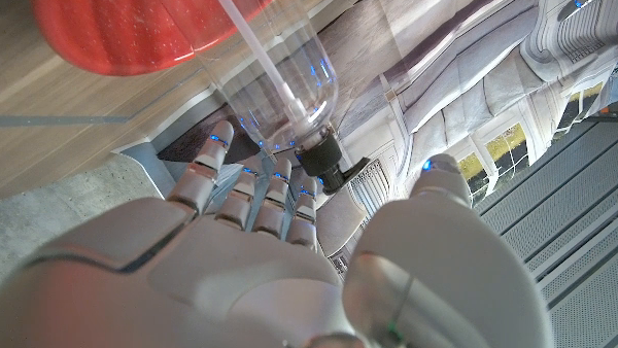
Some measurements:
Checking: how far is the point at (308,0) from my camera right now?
About 50.1 cm
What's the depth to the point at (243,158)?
About 65.2 cm
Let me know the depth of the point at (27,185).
About 38.3 cm
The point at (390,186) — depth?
About 72.6 cm
